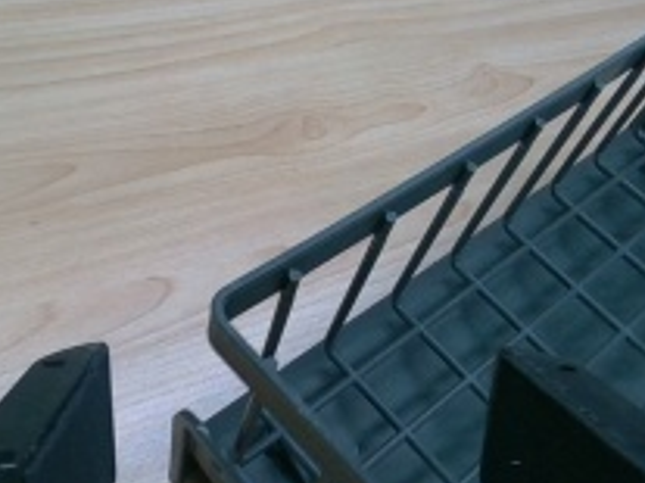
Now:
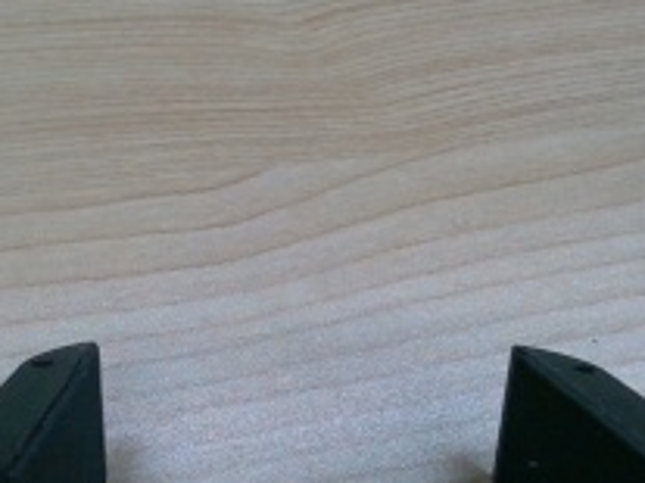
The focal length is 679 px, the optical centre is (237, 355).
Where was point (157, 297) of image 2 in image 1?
out of view
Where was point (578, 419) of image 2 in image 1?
on the gripper
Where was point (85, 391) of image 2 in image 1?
on the gripper
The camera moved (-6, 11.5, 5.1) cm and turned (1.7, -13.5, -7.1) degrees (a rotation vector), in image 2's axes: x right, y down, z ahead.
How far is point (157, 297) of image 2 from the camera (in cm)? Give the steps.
Match in image 1: out of view, so can't triangulate
Depth by eye ~ 12.9 cm
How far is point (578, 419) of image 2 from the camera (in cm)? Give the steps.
Match in image 1: it moves with the camera, so can't triangulate
Depth by eye ~ 7.7 cm
